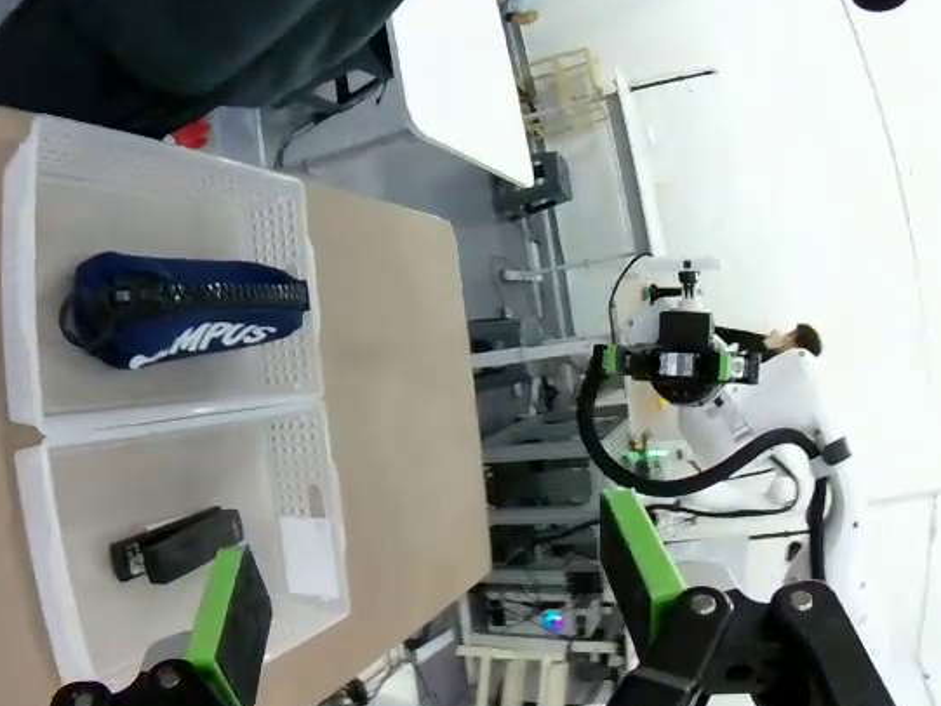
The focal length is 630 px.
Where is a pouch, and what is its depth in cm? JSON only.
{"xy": [192, 310], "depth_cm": 43.0}
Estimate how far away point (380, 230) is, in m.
0.840
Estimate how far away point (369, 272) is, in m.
0.806
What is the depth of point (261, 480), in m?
0.598
